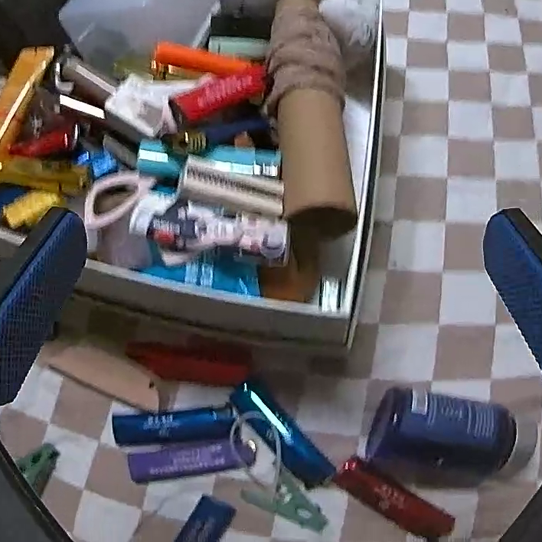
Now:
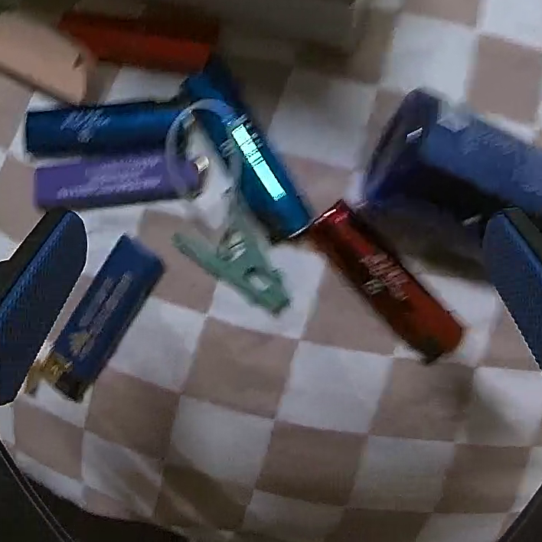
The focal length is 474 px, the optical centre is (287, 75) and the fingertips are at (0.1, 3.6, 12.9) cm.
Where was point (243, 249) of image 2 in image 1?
[290, 495]
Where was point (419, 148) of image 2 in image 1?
[399, 428]
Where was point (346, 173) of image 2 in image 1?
[354, 438]
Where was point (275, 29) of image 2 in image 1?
[292, 351]
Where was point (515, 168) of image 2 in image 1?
[468, 425]
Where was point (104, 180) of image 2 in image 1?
[184, 461]
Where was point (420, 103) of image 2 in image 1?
[398, 397]
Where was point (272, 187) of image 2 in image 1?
[304, 452]
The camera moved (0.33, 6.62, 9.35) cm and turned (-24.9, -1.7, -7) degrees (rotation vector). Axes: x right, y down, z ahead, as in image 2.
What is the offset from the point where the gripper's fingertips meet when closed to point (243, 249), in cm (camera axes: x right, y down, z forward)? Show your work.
Same point in image 1: (290, 495)
Lens distortion: too large to triangulate
Depth ≈ 18.1 cm
Right of the camera ≈ -1.8 cm
Down from the camera ≈ 7.0 cm
From the fingertips = (right, down, depth) − fingertips = (-1.8, 7.0, 18.1) − (0.1, 3.6, 12.9) = (-1.9, 3.4, 5.2) cm
Would the fingertips close on that exact spot? no
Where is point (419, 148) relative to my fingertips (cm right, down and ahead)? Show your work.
Same point in image 1: (399, 428)
Lens distortion: too large to triangulate
Depth ≈ 14.7 cm
Right of the camera ≈ 4.3 cm
Down from the camera ≈ 2.3 cm
From the fingertips = (right, down, depth) − fingertips = (4.3, 2.3, 14.7) − (0.1, 3.6, 12.9) = (4.2, -1.3, 1.8) cm
Would the fingertips close on that exact spot? no
